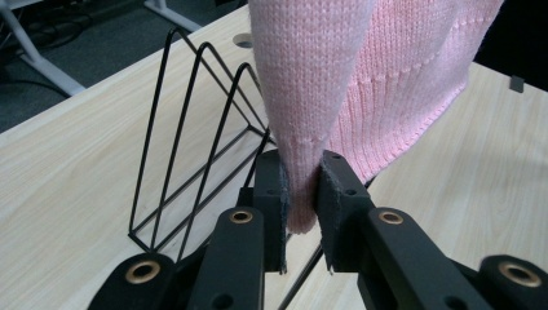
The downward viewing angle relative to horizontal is 53°.
